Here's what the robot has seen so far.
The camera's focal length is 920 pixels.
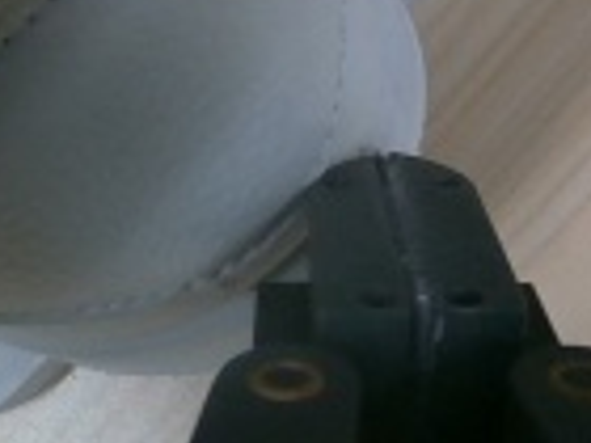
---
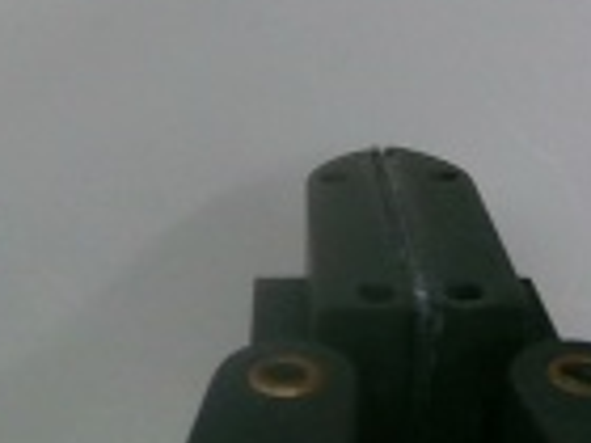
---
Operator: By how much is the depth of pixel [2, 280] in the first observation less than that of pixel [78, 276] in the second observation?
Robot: 0.025 m.
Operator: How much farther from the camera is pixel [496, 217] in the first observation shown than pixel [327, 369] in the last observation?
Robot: 0.097 m.
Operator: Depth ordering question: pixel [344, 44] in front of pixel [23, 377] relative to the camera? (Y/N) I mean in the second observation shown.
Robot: N.
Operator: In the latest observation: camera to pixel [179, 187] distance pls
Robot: Approximately 0.123 m.
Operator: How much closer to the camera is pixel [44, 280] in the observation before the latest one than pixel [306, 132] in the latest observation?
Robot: 0.033 m.
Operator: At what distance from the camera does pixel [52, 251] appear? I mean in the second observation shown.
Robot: Approximately 0.119 m.
